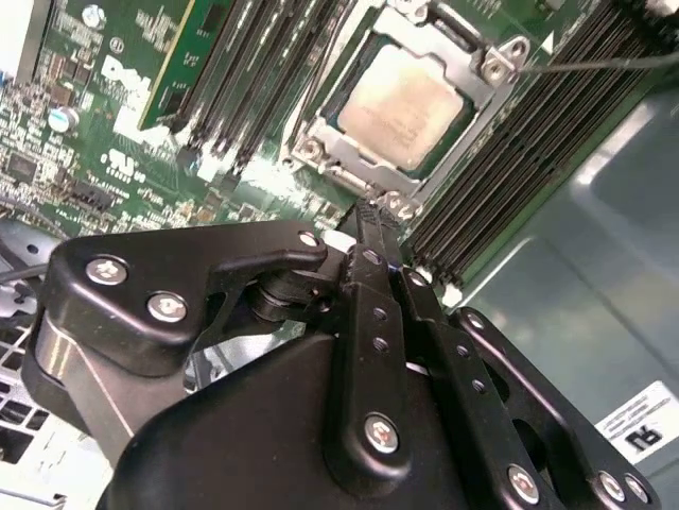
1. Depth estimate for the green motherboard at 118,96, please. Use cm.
About 17.6 centimeters.
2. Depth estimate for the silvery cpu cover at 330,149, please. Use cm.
About 18.5 centimeters.
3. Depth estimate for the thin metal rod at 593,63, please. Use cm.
About 17.6 centimeters.
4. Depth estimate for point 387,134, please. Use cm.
About 18.2 centimeters.
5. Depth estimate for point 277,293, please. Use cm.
About 11.1 centimeters.
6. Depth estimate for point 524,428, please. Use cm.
About 9.8 centimeters.
